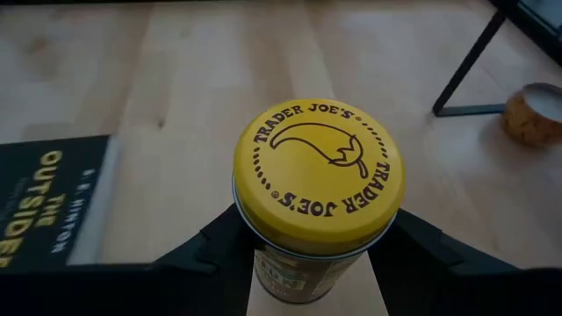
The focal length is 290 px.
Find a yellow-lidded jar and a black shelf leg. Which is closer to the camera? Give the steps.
Yellow-lidded jar: pixel (318, 171), depth ~ 7.4 cm
Black shelf leg: pixel (469, 61), depth ~ 24.6 cm
Compare the depths: 7.4 < 24.6
Answer: yellow-lidded jar
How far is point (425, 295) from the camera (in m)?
0.066
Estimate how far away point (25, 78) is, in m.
0.315
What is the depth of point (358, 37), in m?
0.386
